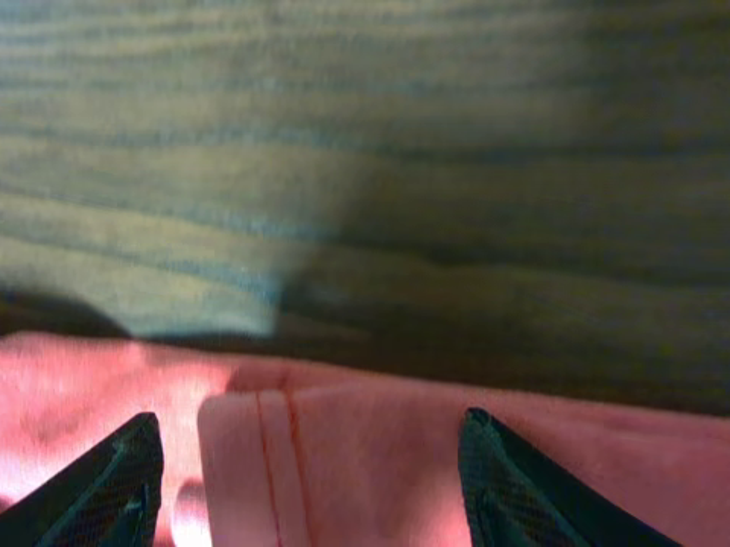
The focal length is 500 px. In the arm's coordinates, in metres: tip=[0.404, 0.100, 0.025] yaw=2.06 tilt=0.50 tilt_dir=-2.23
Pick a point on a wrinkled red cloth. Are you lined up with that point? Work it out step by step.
Wrinkled red cloth: pixel (309, 447)
Where the gripper would land: (329, 418)
Error right in the image ≈ -0.005 m
Error up in the image ≈ -0.007 m
Image right, in the arm's axes = (cos(yaw), sin(yaw)) = (cos(2.06), sin(2.06)) = (-0.470, 0.883)
Image up, in the arm's axes = (-sin(yaw), cos(yaw)) = (-0.883, -0.470)
Move = error right × image right + error up × image up = -0.005 × (-0.470, 0.883) + (-0.007) × (-0.883, -0.470) = (0.009, -0.001) m
Target = tip + move = (0.404, 0.100) + (0.009, -0.001) = (0.413, 0.099) m
Length of the move = √(0.009² + (-0.001)²) = 0.009 m
Lined up (within 0.02 m)? 0.009 < 0.02, so yes
